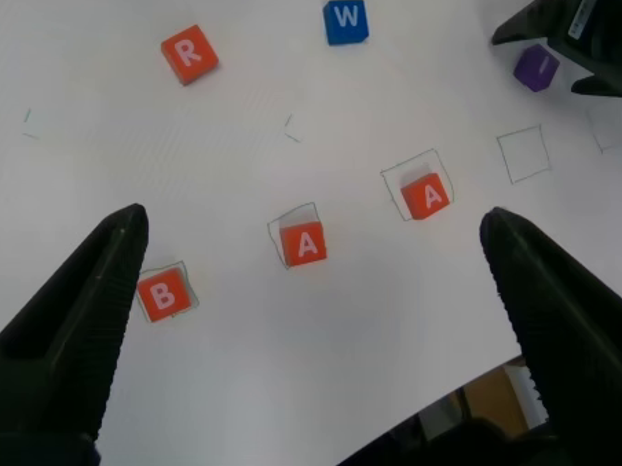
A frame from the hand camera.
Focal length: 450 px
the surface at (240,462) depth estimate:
338 millimetres
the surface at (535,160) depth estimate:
434 millimetres
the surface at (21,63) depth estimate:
284 millimetres
